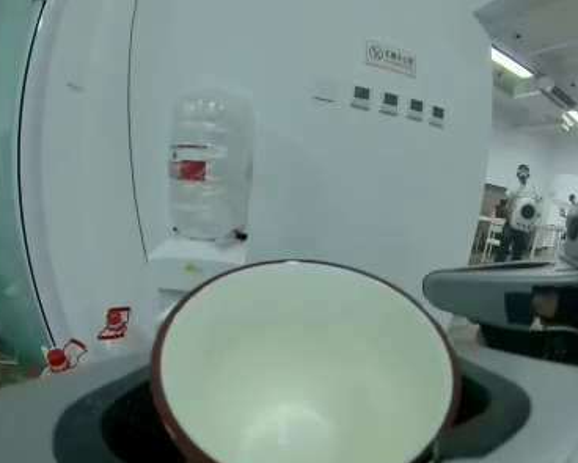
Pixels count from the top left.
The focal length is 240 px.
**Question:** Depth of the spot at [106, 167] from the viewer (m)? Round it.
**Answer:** 0.80

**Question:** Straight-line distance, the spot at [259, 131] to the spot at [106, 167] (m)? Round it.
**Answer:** 0.63

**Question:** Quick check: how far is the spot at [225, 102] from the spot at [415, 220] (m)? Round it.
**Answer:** 0.97

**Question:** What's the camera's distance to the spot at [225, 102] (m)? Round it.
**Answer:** 0.62

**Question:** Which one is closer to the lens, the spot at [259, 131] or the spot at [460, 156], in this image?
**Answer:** spot at [259, 131]

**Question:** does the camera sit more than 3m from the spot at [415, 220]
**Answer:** no

